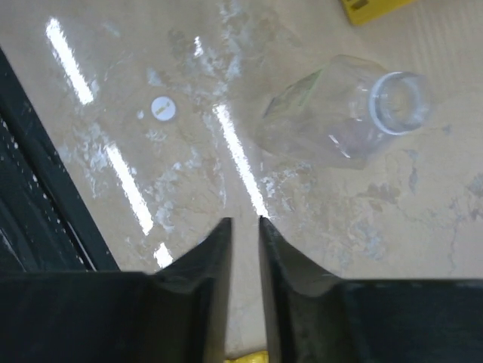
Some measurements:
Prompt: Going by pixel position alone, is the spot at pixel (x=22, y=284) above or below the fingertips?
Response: Below.

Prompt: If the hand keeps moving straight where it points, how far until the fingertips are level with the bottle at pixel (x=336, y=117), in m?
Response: 0.095 m.

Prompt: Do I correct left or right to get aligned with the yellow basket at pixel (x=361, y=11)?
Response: Right.

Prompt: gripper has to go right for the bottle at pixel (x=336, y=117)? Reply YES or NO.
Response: YES.

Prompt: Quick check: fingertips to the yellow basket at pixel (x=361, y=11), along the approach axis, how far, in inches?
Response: 12.5 in.

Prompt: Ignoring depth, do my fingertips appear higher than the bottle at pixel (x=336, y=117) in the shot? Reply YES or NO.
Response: NO.

